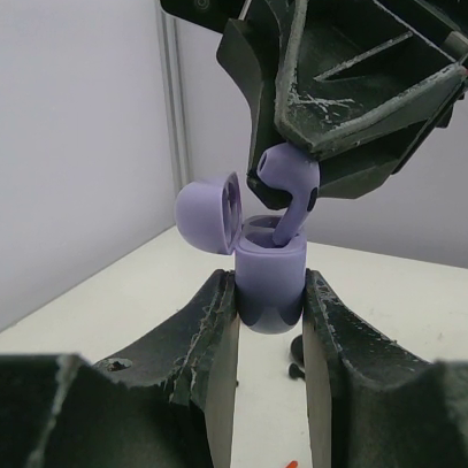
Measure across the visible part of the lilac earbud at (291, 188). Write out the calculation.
Physical span ≈ 2.4 cm
Opposite edges: (281, 144), (301, 226)
Span in pixels = √((301 − 281)² + (226 − 144)²) = 84 px
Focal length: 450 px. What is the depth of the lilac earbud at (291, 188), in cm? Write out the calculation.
Distance = focal length × physical span ÷ span in pixels = 450 × 2.4 ÷ 84 = 12.9 cm
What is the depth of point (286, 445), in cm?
42.5
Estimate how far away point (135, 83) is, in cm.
79.1
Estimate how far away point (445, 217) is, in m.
0.76
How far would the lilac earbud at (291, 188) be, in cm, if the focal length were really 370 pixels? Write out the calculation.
Distance = focal length × physical span ÷ span in pixels = 370 × 2.4 ÷ 84 = 10.6 cm
